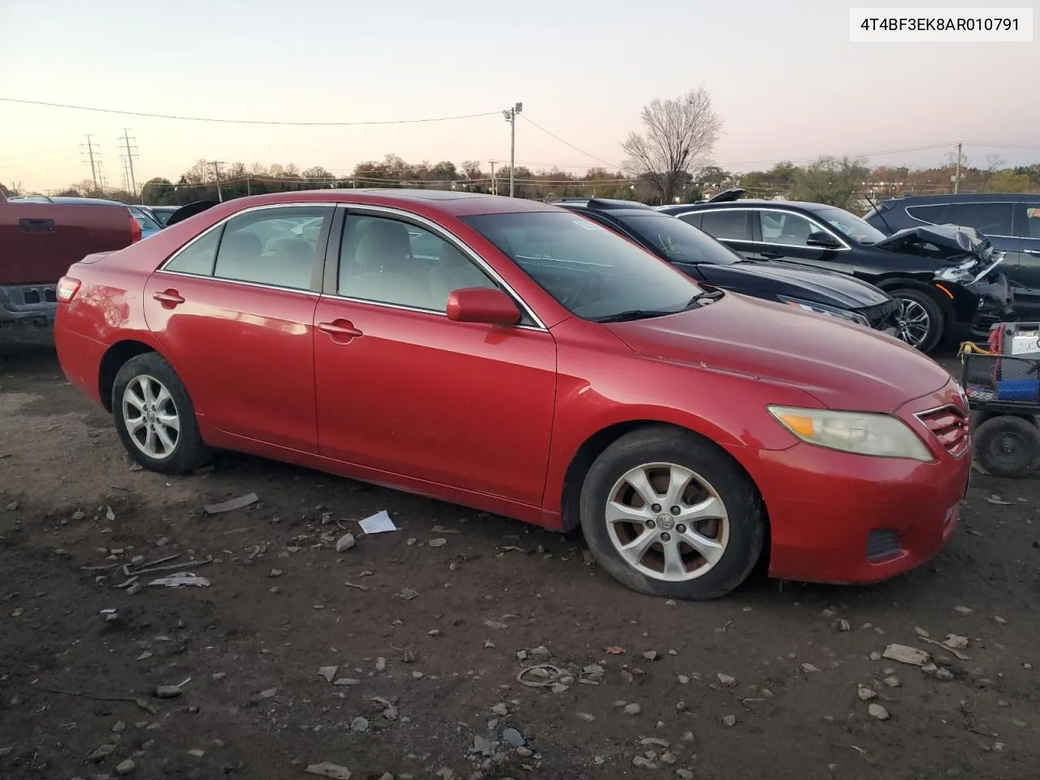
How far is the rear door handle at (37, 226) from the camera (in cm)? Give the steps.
Opposite edges: (19, 225), (55, 225)
Physical size ≈ 34.3 cm
Size in the image = 55 - 19 = 36 px
Focal length ≈ 850 px
Depth = focal length * physical size / size in the image = 850 * 34.3 / 36 = 809.9 cm
